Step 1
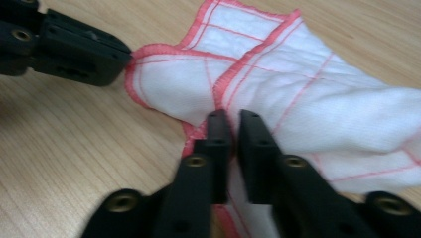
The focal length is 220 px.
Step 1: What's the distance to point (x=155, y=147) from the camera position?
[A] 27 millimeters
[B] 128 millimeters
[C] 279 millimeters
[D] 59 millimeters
[B]
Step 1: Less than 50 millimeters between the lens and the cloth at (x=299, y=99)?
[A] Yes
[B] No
[B]
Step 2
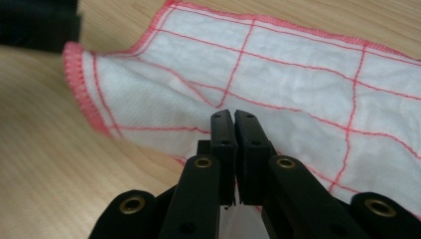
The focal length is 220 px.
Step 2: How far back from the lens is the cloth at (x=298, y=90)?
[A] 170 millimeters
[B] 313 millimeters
[A]
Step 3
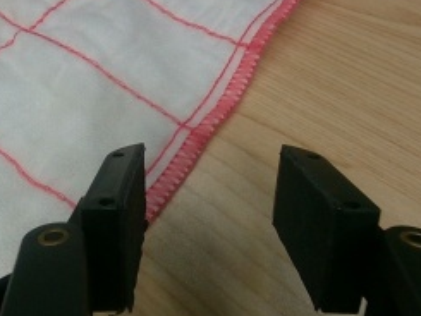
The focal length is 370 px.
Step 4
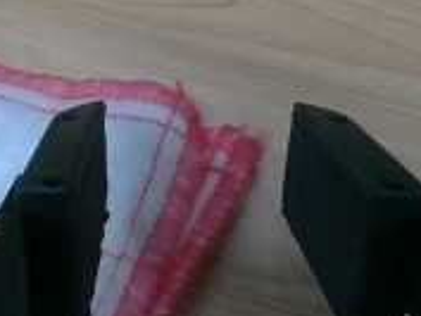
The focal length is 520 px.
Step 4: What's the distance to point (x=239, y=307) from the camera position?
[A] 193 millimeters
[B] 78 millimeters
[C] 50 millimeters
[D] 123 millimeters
[D]
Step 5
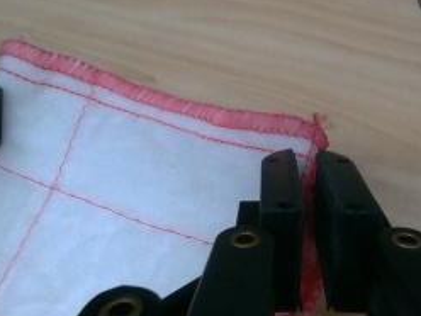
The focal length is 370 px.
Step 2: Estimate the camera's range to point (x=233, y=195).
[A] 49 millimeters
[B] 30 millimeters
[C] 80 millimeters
[C]
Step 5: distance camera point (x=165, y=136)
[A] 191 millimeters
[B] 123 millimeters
[B]
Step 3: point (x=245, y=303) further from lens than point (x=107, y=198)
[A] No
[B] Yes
[B]
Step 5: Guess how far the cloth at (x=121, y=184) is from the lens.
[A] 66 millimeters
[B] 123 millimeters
[B]
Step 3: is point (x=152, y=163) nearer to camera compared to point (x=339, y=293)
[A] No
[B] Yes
[A]
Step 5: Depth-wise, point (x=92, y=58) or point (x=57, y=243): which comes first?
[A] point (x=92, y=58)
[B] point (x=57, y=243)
[B]
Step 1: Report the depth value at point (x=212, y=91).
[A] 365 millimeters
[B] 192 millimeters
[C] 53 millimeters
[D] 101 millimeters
[D]
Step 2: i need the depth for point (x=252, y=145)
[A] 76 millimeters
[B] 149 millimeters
[A]
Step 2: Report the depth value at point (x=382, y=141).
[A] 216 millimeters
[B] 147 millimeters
[B]
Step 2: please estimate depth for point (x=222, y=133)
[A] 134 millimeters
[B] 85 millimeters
[B]
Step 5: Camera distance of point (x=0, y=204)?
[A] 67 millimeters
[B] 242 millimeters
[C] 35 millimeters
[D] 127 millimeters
[D]
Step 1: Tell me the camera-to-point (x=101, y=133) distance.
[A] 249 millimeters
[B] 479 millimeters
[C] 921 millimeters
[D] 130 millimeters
[D]
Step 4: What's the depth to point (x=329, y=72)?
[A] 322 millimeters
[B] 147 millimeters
[B]
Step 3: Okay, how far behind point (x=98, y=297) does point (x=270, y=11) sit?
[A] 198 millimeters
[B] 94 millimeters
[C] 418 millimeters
[B]
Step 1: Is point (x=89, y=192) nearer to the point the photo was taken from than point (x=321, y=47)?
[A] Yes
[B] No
[A]
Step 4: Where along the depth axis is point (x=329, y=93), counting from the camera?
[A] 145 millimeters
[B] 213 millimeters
[A]
